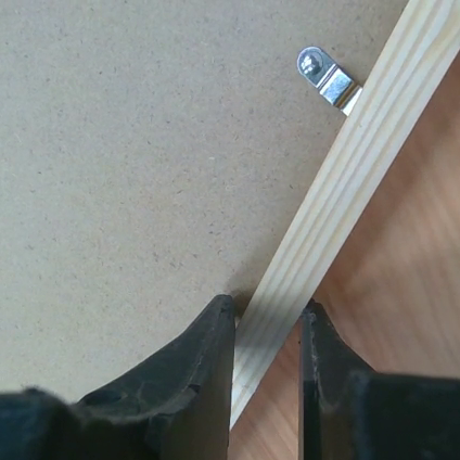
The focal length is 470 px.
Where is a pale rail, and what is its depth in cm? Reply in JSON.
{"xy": [366, 141], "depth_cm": 11.7}
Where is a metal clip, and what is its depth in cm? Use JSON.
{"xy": [326, 78], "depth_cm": 12.1}
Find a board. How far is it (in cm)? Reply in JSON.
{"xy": [41, 164], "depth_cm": 15.9}
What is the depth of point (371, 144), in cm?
11.7
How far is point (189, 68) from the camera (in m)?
0.13
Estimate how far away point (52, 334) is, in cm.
19.0
